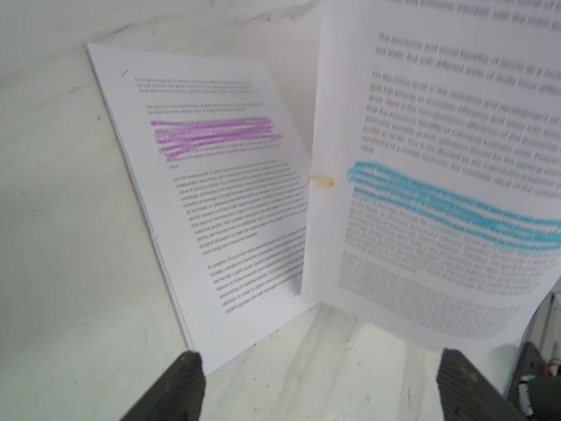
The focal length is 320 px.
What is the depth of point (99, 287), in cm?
23.1
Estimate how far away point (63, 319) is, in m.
0.212
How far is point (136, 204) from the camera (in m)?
0.272
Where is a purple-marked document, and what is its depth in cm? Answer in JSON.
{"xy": [217, 156], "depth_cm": 34.1}
